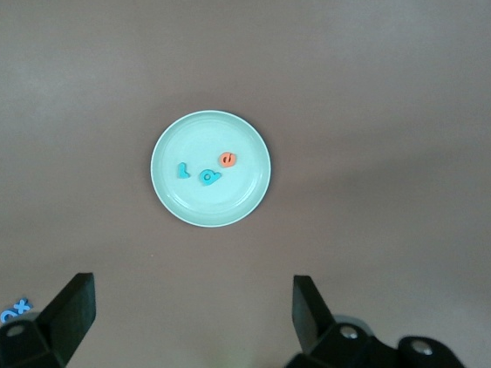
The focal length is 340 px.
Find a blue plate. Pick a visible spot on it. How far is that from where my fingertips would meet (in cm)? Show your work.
Where the fingertips would meet: at (197, 283), depth ~ 16.4 cm
Blue plate: at (210, 188), depth ~ 58.9 cm
Forward = object depth - fingertip depth = 58.9 - 16.4 = 42.5 cm
Right of the fingertips ~ -0.5 cm
Down from the fingertips ~ -1.0 cm
Distance = sqrt(forward**2 + right**2 + down**2) = sqrt(42.5**2 + (-0.5)**2 + (-1.0)**2) = 42.5 cm
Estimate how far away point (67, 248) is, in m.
0.611
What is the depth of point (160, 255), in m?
0.616
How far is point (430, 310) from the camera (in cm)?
64.3
